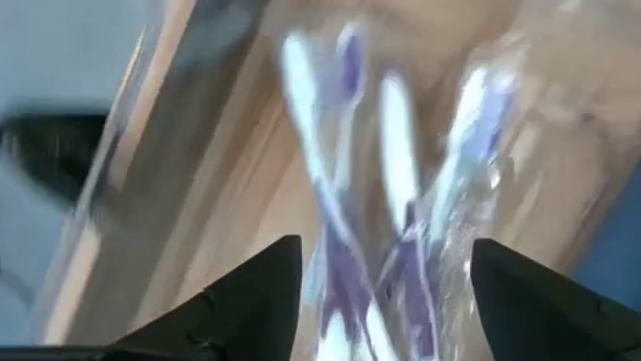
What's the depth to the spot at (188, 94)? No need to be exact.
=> 178 mm
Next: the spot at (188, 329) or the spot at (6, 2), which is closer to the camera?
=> The spot at (188, 329)
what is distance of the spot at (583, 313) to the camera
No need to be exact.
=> 65 mm
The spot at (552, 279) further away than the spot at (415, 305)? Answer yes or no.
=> No
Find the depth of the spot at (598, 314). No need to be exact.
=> 65 mm
